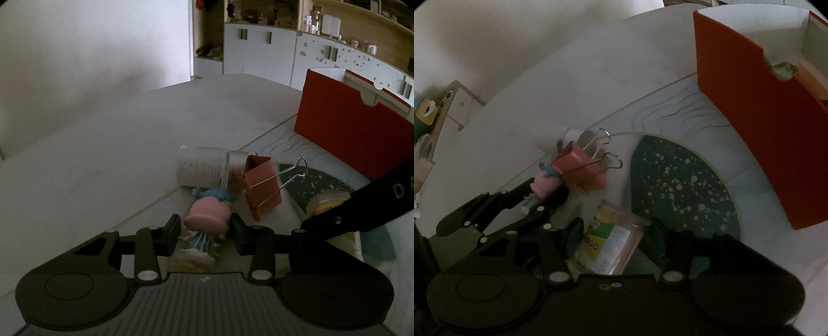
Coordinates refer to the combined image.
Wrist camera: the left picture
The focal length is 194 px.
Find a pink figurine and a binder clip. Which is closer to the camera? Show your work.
Pink figurine: at (207, 220), depth ≈ 13.6 cm
Binder clip: at (261, 186), depth ≈ 16.1 cm
Comparison: 13.6 < 16.1
Answer: pink figurine
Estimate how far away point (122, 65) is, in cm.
87.2
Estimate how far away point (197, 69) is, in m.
2.754
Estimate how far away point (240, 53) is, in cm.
207.2
